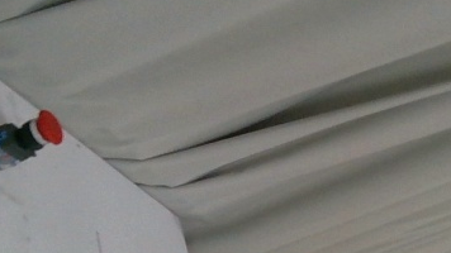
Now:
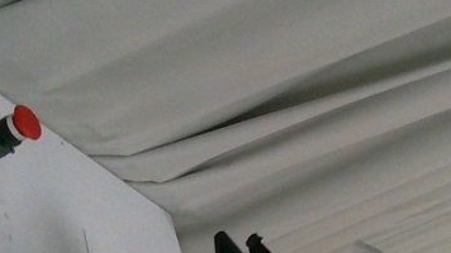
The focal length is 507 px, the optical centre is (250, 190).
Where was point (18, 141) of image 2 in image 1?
[40, 145]
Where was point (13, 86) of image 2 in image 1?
[35, 90]
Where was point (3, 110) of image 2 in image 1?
[25, 114]
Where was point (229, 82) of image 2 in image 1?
[247, 92]
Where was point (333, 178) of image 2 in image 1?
[343, 189]
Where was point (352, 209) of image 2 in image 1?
[360, 219]
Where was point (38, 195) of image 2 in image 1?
[55, 197]
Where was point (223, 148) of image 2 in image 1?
[236, 156]
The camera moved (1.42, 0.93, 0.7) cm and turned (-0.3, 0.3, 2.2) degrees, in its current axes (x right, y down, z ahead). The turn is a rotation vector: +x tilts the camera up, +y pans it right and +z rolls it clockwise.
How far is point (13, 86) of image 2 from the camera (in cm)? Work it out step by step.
Match in image 1: (35, 90)
Lens distortion: small
Without the rotation = (35, 90) rotated by (0.3, -0.3, -2.2) degrees = (28, 95)
Shift in x = 28 - 13 = 15 px
Pixels from centre = 28 - 250 = -222 px
Depth = (focal length * move right - pixels from centre * move ahead) / shift = (507 * 1.42 - (-222) * 0.7) / 15 = (719.94 - (-155.4)) / 15 = 875.34 / 15 = 58.4 cm
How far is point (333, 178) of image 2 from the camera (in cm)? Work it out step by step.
Match in image 1: (343, 189)
Lens distortion: small
Without the rotation = (343, 189) rotated by (0.3, -0.3, -2.2) degrees = (340, 183)
Shift in x = 340 - 333 = 7 px, too small to triangulate
Estimated depth ~ 103.9 cm
